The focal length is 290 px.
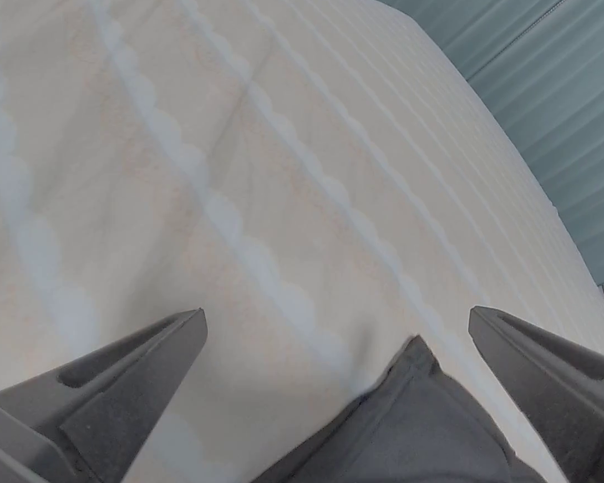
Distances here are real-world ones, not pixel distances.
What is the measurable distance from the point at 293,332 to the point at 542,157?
1.428 meters

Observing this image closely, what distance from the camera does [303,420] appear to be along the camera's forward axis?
12.3cm

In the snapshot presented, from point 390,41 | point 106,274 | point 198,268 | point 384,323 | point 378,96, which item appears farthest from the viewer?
point 390,41

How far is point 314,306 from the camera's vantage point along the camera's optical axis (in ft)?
0.489

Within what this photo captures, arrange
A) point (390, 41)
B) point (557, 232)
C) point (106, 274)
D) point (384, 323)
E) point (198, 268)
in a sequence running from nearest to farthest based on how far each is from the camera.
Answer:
point (106, 274) < point (198, 268) < point (384, 323) < point (390, 41) < point (557, 232)

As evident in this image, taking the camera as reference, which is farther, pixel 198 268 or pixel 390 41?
pixel 390 41

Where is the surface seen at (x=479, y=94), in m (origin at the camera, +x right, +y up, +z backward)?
(0.803, 0.637, -1.031)

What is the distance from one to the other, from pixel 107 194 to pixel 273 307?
0.291ft

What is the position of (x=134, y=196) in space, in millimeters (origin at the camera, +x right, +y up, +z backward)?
(-74, 17, -118)

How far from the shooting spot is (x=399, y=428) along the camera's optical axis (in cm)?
14.2

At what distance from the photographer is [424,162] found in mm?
286

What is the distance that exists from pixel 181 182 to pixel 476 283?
0.860 ft

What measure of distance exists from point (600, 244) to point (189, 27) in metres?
1.768

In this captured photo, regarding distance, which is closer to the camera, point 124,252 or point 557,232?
point 124,252

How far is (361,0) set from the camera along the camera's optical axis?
1.622 feet

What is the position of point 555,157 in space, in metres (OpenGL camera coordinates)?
(1.127, 0.318, -0.951)

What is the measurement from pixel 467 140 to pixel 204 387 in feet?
1.710

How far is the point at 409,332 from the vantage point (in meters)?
0.178

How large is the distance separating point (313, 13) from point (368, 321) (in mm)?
370

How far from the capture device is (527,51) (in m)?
0.801

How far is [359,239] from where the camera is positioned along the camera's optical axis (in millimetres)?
184

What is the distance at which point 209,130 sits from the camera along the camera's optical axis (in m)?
0.151

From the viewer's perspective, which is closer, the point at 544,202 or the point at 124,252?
the point at 124,252
